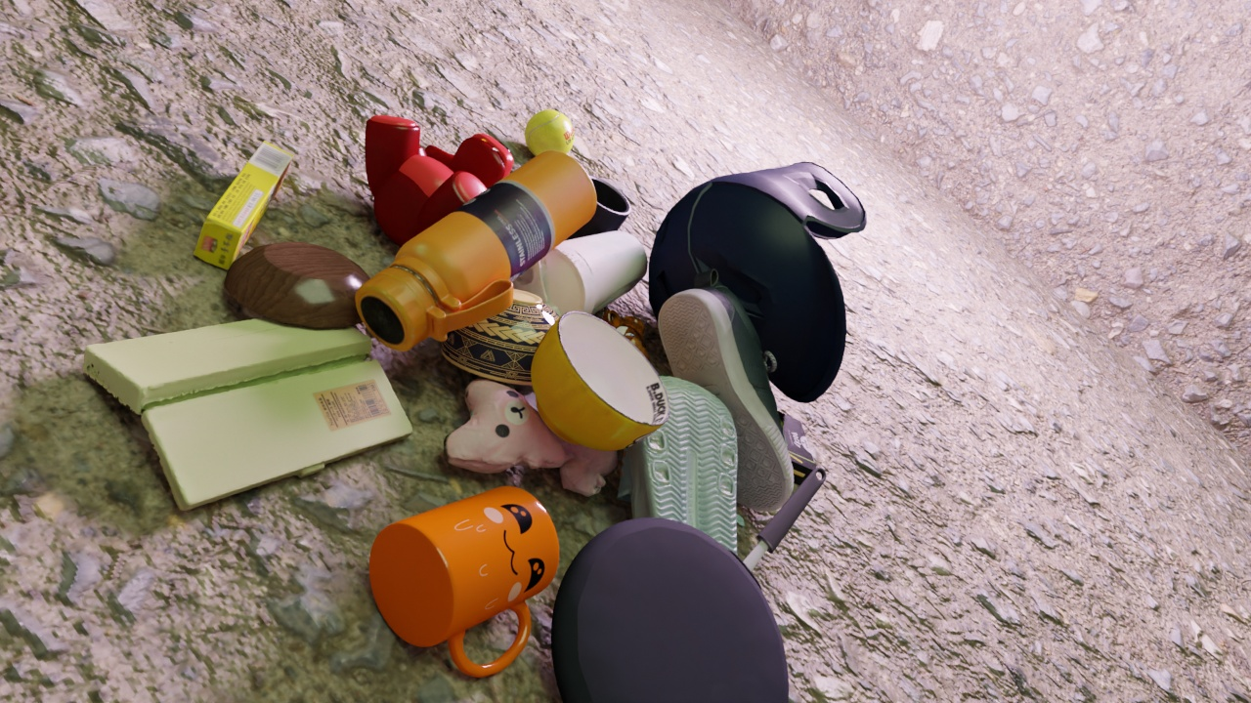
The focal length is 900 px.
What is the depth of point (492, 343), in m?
0.74
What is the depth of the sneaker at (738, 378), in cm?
86.9
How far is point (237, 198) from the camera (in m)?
0.74
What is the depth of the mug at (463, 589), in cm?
57.9
